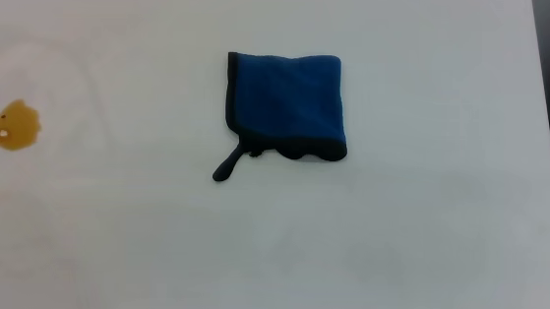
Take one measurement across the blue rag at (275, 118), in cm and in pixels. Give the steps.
True span ≈ 11.2 cm
Edges: (225, 117), (342, 120)
Span in pixels = √((342 - 225)² + (120 - 117)²) = 117 px
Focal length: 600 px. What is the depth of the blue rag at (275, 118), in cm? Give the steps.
Distance from the camera = focal length · true span / span in pixels = 600 · 11.2 / 117 = 57.4 cm
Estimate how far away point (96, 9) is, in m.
0.629
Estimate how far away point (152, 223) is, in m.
0.523
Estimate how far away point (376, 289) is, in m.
0.505
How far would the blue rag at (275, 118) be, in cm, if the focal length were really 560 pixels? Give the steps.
Distance from the camera = focal length · true span / span in pixels = 560 · 11.2 / 117 = 53.6 cm
